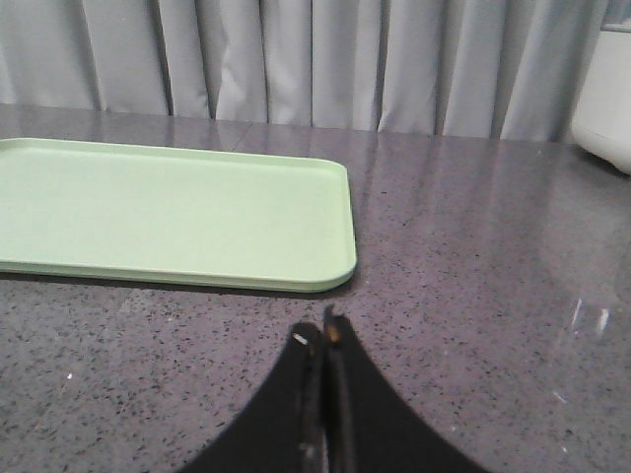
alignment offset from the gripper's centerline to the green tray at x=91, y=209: 0.184 meters to the left, 0.056 meters down
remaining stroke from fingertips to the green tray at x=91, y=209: 0.275 meters
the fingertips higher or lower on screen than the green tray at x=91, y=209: lower
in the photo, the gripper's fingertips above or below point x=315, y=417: above
